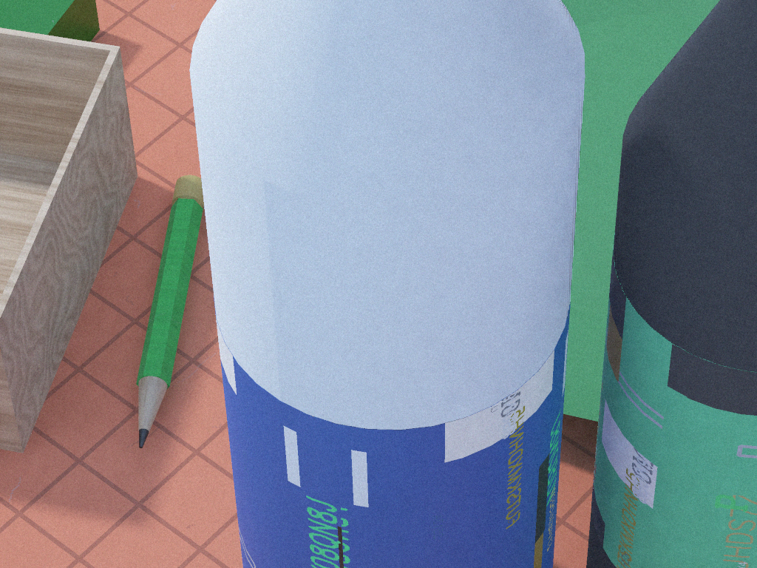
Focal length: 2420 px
For this image, determine the depth of the pencil seen at (168, 300).
78.5 centimeters

For this image, determine the depth of pixel (415, 134).
50.3 centimeters

depth from camera for pixel (102, 39)
87.9 centimeters

